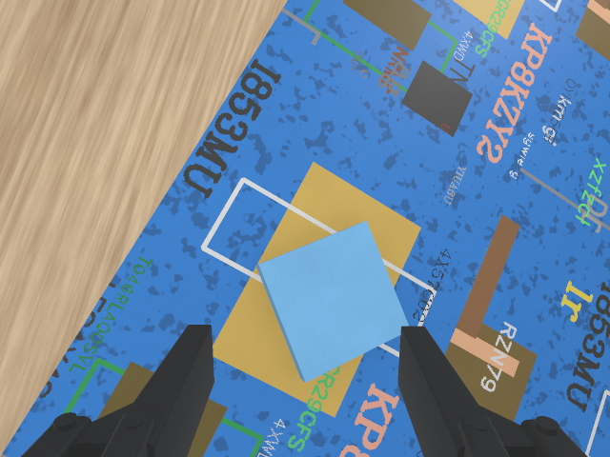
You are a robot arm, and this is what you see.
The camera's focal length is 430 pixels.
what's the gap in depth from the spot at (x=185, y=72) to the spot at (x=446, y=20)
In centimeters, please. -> 4.4 centimeters
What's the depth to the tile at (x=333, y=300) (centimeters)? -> 20.8 centimeters
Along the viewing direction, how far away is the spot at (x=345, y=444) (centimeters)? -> 21.0 centimeters
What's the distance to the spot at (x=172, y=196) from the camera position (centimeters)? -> 20.4 centimeters
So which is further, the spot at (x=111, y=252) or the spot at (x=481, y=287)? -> the spot at (x=481, y=287)
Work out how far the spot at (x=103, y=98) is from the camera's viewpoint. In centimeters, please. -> 20.1 centimeters
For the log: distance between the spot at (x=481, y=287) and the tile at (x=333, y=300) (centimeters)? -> 9.2 centimeters
